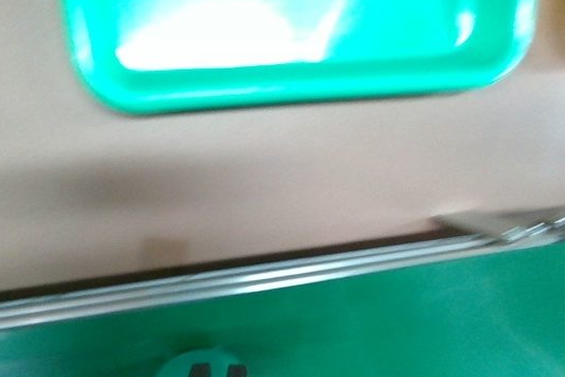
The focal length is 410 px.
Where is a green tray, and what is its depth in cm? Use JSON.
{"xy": [154, 51], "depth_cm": 22.3}
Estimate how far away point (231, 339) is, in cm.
20.5
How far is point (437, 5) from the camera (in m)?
0.242
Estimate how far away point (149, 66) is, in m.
0.224
